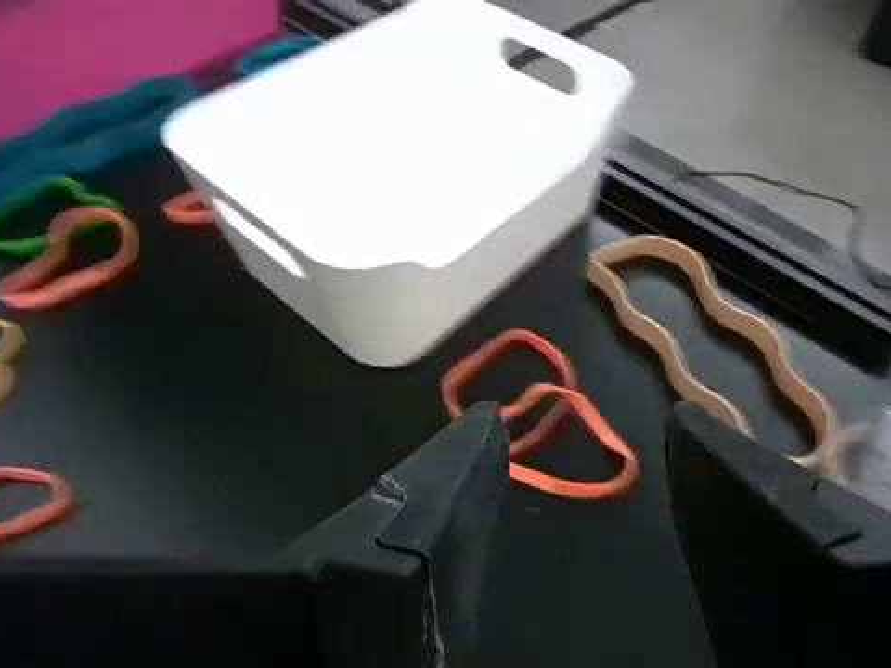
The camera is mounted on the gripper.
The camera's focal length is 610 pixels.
how far ahead of the gripper tips is the white basket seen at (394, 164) along its axis
In inches, please. Digits only.
Answer:
10.8
Compute the x-y correction (tool frame, no approach) needed to point the gripper at the white basket. In inches, please.
Answer:
left 3.8, then up 0.9
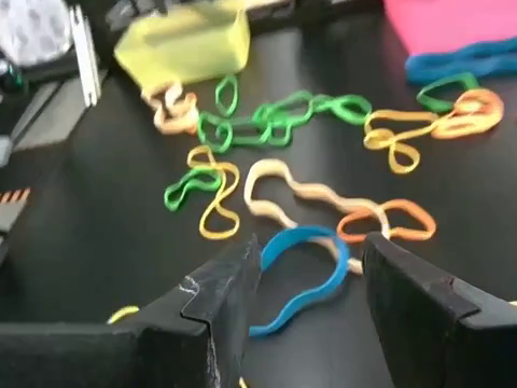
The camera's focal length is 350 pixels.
how far ahead of the gripper tips is the pink basket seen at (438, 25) along its axis
In inches, please. Digits only.
Answer:
13.1
Compute the x-y correction (tool frame, no approach) needed to point the gripper at the pink basket. In inches, please.
Answer:
right 6.4, then up 3.7
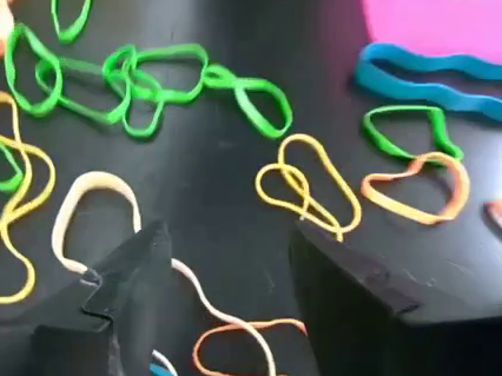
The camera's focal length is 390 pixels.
how far ahead of the gripper tips is the pink basket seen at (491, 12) along its axis
In inches, please. Digits only.
Answer:
7.5
Compute the x-y correction (tool frame, no approach) needed to point the gripper at the pink basket. In inches, please.
Answer:
right 7.5, then up 2.7
